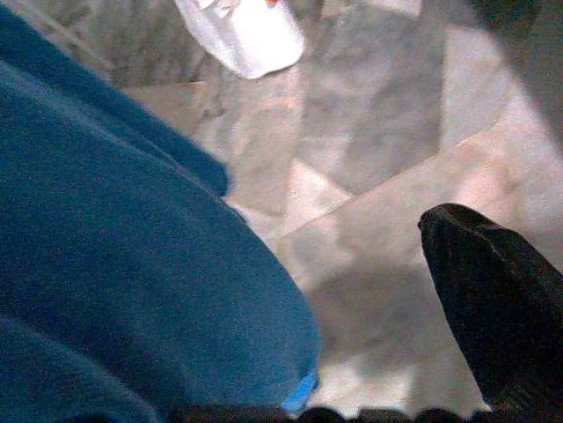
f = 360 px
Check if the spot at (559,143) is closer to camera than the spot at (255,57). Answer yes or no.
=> yes
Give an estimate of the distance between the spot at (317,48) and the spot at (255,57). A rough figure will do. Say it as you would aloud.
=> sixteen centimetres
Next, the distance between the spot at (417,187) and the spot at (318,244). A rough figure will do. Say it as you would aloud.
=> twenty-two centimetres
